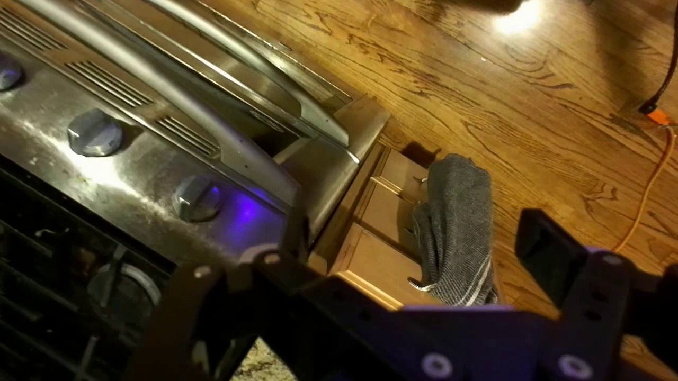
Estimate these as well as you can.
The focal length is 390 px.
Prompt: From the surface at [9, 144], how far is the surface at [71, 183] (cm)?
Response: Looks like 7.4 cm.

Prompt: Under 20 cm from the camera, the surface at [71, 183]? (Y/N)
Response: N

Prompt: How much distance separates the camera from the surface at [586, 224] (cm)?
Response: I'd say 121.3 cm.

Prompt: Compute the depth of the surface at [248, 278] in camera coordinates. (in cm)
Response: It's about 11.3 cm away.

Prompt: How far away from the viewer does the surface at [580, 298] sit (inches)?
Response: 3.6 in from the camera.

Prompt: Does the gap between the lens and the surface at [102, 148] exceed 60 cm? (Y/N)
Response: N

